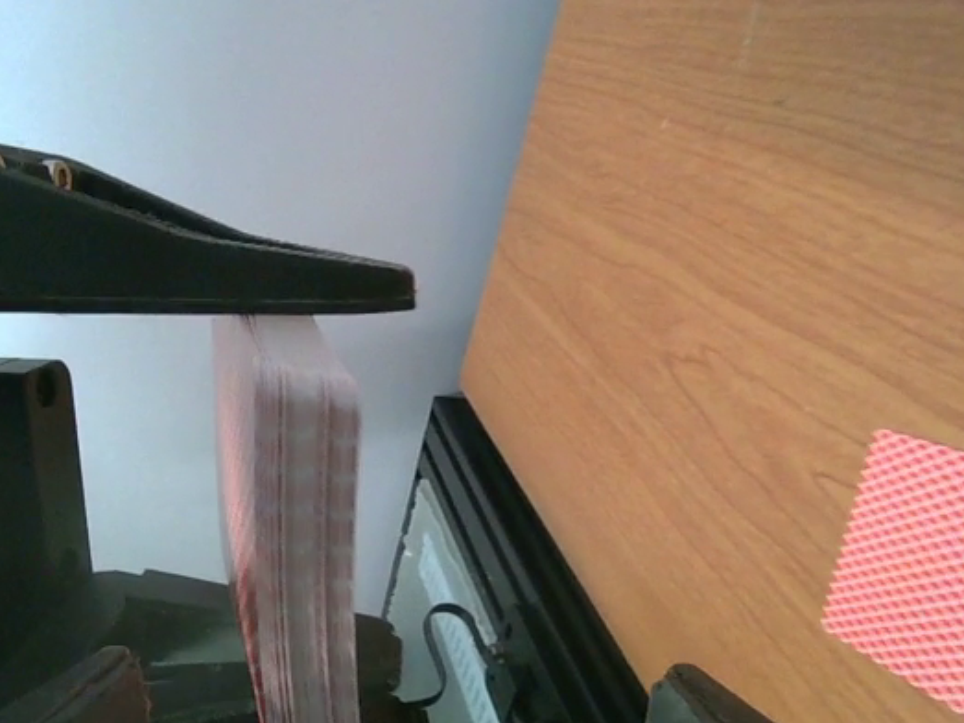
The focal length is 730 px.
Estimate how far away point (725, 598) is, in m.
0.256
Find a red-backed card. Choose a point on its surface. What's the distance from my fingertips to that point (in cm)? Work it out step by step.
Where the fingertips would meet: at (403, 697), depth ≈ 9.5 cm
Red-backed card: at (904, 604), depth ≈ 19.3 cm
Ahead = object depth − fingertip depth = 19.3 − 9.5 = 9.8 cm
Right of the fingertips ≈ 13.6 cm
Down from the fingertips ≈ 1.0 cm
Distance = √(ahead² + right² + down²) = √(9.8² + 13.6² + 1.0²) = 16.8 cm
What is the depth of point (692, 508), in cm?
27.5
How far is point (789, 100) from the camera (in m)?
0.236
